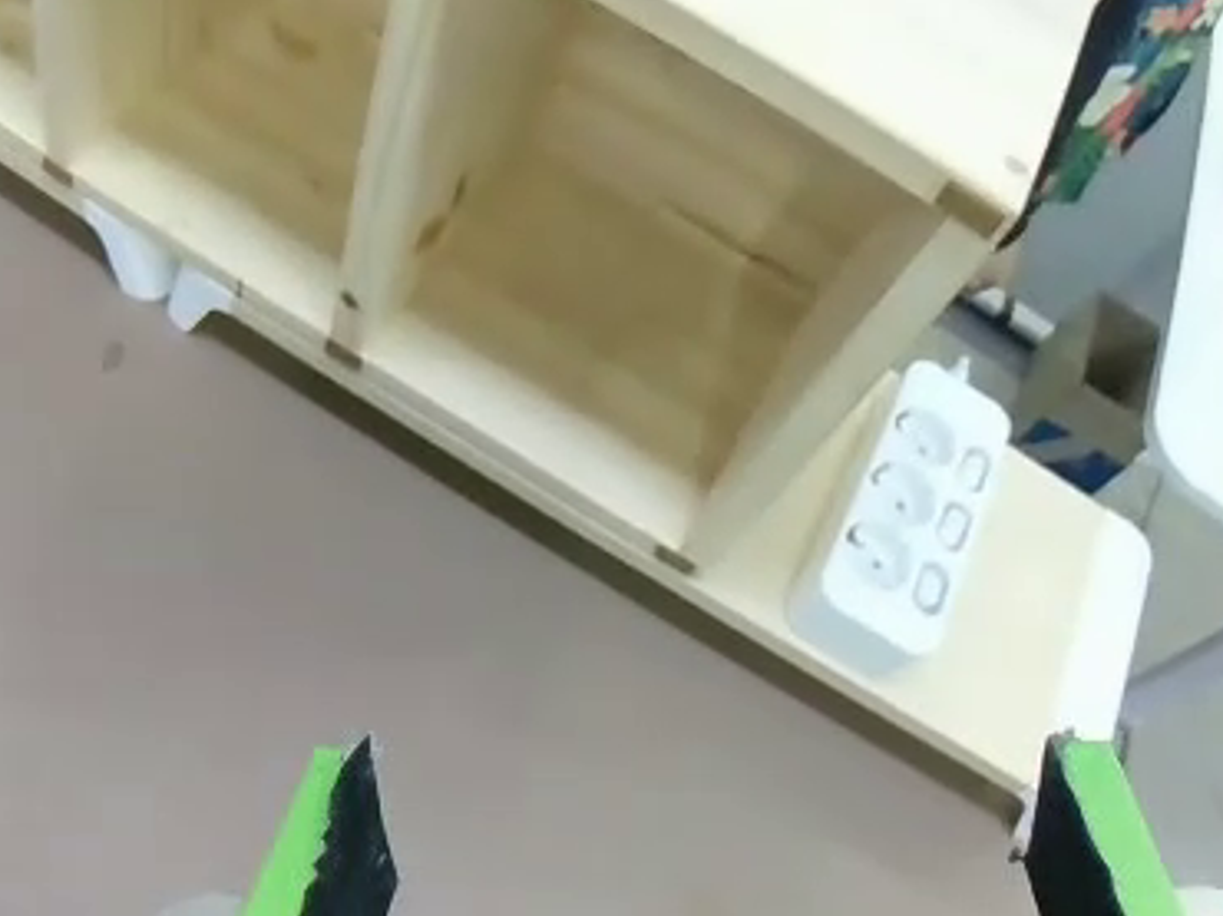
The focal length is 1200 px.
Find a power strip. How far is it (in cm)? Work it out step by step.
Pixel: (920, 530)
Edges: (849, 493), (970, 554)
Apparent span = √((970 - 849)² + (554 - 493)²) = 136 px
Real span ≈ 7.2 cm
Distance from the camera = focal length · real span / apparent span = 1200 · 7.2 / 136 = 63.5 cm
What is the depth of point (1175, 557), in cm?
206.0
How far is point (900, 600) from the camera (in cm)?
57.4
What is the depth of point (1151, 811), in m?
1.810
